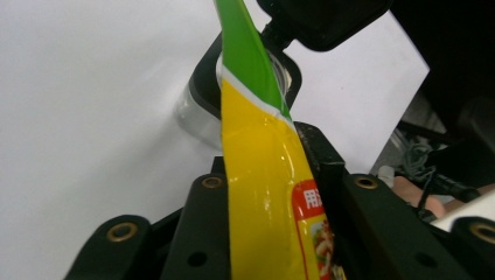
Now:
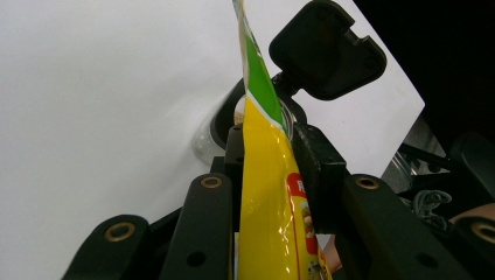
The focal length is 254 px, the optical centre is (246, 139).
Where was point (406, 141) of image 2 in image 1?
[406, 118]
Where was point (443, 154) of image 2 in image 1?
[442, 130]
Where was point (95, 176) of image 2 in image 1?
[61, 150]
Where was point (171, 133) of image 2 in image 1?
[149, 101]
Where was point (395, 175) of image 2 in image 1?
[394, 154]
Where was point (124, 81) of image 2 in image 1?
[91, 42]
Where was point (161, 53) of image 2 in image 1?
[134, 10]
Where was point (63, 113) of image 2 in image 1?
[18, 78]
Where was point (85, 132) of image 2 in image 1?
[47, 100]
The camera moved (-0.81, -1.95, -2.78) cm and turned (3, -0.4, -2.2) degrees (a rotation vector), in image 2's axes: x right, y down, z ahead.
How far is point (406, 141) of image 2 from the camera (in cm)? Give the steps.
Same point in image 1: (406, 118)
Lens distortion: small
Without the rotation = (406, 118) rotated by (-3, 0.4, 2.2) degrees = (409, 137)
Shift in y = 137 - 141 = -4 px, too small to triangulate
Depth ≈ 137.1 cm
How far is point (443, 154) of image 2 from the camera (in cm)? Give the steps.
Same point in image 1: (442, 130)
Lens distortion: small
Without the rotation = (442, 130) rotated by (-3, 0.4, 2.2) degrees = (445, 151)
Shift in y = 151 - 154 = -3 px, too small to triangulate
Depth ≈ 135.2 cm
